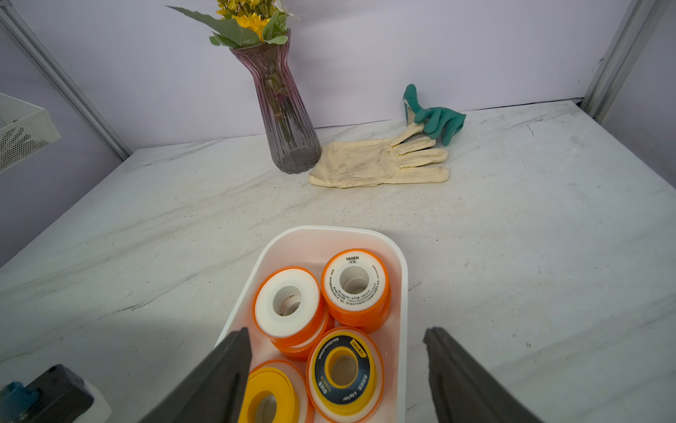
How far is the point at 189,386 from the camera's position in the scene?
2.62 inches

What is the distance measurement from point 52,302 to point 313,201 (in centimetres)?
43.7

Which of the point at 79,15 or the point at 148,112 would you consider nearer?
the point at 79,15

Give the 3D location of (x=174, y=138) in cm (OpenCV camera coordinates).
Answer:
(-45.9, -18.3, 68.1)

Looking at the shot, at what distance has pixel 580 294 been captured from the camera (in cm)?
24.7

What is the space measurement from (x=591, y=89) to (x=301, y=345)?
67.1 centimetres

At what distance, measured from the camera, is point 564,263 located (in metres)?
0.271

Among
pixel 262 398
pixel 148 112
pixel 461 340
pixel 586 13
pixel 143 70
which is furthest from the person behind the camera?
pixel 148 112

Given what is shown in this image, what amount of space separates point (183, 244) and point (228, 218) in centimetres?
8.1

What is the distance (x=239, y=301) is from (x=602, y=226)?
436 mm

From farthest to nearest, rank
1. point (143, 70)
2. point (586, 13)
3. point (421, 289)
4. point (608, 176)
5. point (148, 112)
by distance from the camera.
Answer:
point (148, 112) → point (143, 70) → point (586, 13) → point (608, 176) → point (421, 289)

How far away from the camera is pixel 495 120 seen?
1.571ft

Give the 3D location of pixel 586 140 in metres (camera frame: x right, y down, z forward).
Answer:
(0.423, -0.103, 0.395)

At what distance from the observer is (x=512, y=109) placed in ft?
1.624

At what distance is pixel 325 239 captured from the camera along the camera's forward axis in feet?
0.972

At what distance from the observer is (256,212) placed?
0.428 meters

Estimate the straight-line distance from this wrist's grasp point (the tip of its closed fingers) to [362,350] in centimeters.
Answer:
13.8

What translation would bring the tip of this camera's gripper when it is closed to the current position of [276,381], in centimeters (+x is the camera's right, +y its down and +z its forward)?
(-5.1, 9.2, 11.3)

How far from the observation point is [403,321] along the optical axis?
0.200 m

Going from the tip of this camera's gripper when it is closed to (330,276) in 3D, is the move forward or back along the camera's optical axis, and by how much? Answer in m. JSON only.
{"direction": "forward", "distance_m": 0.162}

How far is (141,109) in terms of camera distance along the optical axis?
633 mm

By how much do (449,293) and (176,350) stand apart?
1.079 ft

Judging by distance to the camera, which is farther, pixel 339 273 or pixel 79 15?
pixel 79 15

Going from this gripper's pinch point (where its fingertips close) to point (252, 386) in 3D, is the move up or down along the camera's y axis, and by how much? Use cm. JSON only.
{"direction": "down", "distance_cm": 9.7}

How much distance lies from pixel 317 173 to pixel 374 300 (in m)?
0.270

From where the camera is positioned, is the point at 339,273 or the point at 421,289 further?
the point at 421,289

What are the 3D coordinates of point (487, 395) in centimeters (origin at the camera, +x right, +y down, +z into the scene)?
(4.0, 4.6, 6.2)
